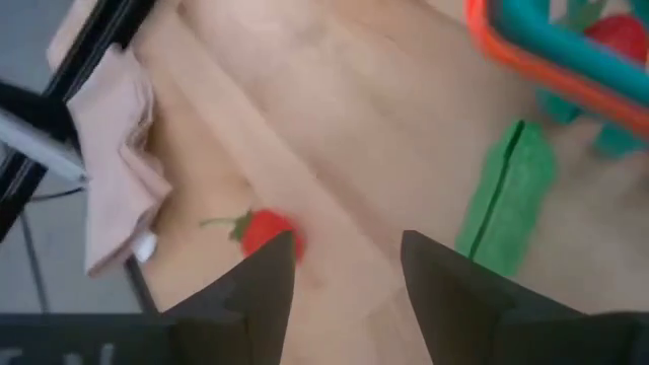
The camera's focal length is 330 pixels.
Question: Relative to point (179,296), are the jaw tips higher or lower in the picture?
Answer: higher

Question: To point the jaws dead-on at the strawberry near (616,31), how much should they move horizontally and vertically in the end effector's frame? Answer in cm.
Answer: 12.1 cm to the right, then 6.8 cm up

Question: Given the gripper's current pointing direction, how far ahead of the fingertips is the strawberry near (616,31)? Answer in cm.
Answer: 6.5 cm

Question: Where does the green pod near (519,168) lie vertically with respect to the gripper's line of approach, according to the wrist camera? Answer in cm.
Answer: 0.6 cm up

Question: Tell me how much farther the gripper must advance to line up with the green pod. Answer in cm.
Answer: 5.9 cm

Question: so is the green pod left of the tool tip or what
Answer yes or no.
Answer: no

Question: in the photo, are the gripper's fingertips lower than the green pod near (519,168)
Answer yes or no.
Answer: yes

